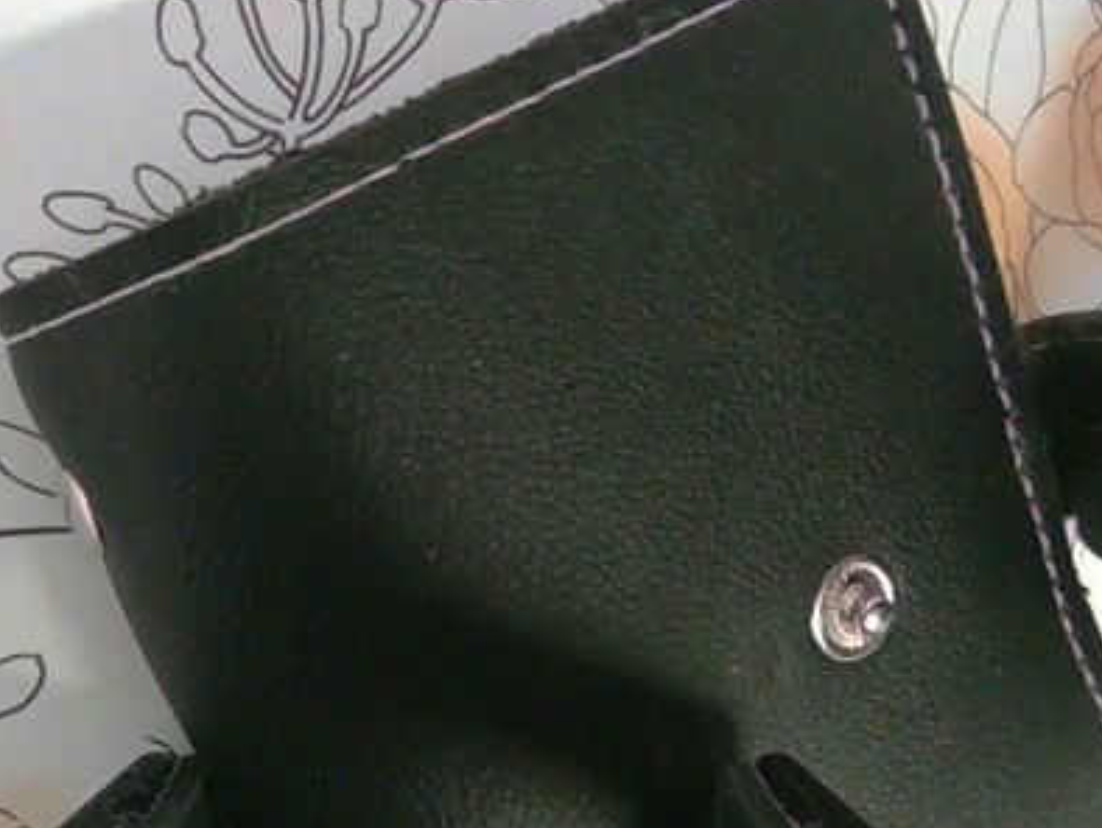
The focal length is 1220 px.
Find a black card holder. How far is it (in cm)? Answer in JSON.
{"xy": [552, 370], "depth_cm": 8.8}
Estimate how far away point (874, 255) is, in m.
0.097
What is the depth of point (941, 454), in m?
0.101
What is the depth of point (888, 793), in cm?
10.2
